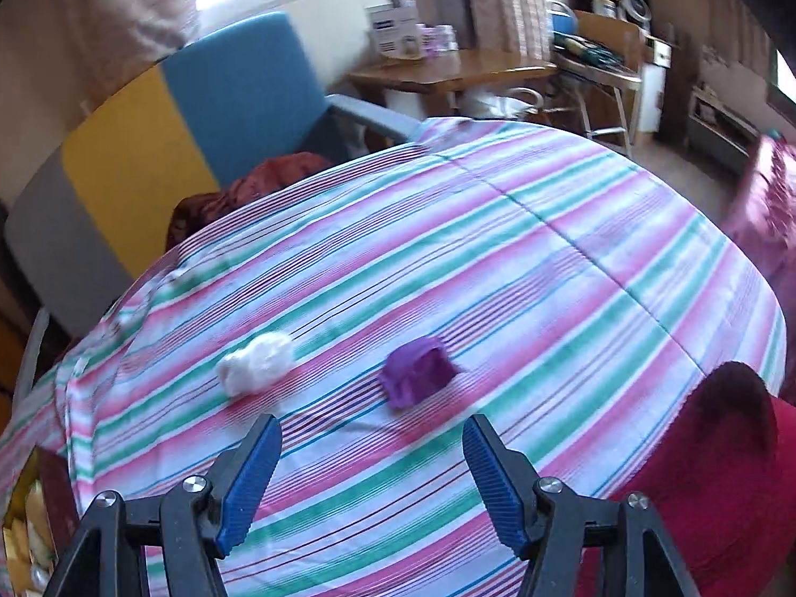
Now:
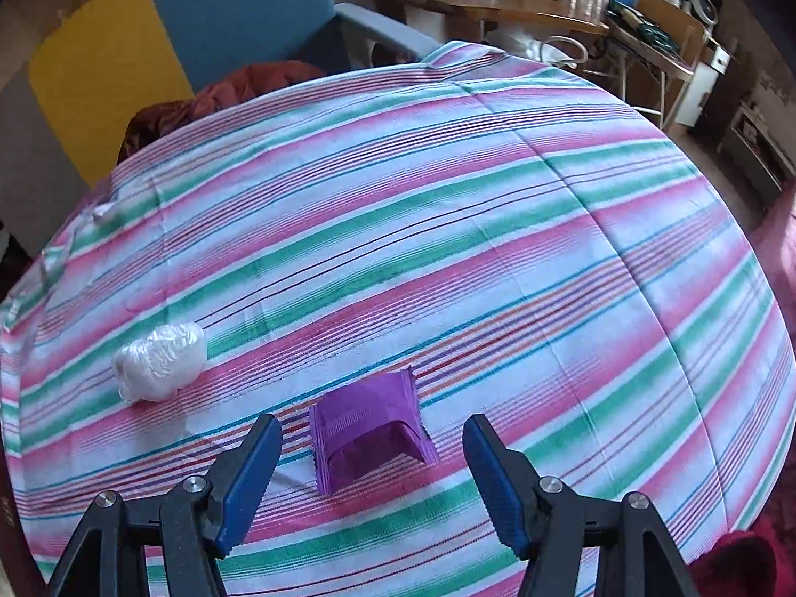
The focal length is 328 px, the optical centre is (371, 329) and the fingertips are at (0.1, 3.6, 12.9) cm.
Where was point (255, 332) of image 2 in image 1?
[328, 338]
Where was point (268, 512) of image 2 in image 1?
[352, 455]
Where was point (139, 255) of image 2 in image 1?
[219, 304]
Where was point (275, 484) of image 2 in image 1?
[356, 432]
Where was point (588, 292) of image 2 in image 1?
[551, 271]
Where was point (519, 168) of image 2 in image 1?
[491, 206]
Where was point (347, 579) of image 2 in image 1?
[419, 492]
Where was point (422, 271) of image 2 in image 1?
[438, 281]
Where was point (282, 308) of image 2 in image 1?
[347, 320]
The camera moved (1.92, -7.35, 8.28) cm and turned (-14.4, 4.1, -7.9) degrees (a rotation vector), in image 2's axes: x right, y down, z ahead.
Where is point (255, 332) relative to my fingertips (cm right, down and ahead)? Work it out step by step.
Match in image 1: (328, 338)
Lens distortion: small
Without the rotation = (328, 338) rotated by (14.4, -4.1, 7.9) degrees = (307, 246)
Shift in y = 246 − 332 = -86 px
Pixels from centre = 246 − 329 = -83 px
Depth = (focal length × move down − pixels from centre × move ahead) ÷ shift = (328 × (-7.35) − (-83) × 8.28) ÷ (-86) = (-2410.8 − (-687.24)) ÷ (-86) = -1723.56 ÷ (-86) = 20.0 cm
Right of the camera ≈ -7.4 cm
Down from the camera ≈ 0.2 cm
Offset = (right, down, depth) − fingertips = (-7.4, 0.2, 20.0) − (0.1, 3.6, 12.9) = (-7.5, -3.4, 7.1) cm
Is that point where the fingertips would close? no
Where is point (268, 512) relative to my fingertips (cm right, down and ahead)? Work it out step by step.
Match in image 1: (352, 455)
Lens distortion: too large to triangulate
Depth ≈ 15.6 cm
Right of the camera ≈ -5.7 cm
Down from the camera ≈ 10.2 cm
Offset = (right, down, depth) − fingertips = (-5.7, 10.2, 15.6) − (0.1, 3.6, 12.9) = (-5.8, 6.6, 2.7) cm
Is that point where the fingertips would close? no
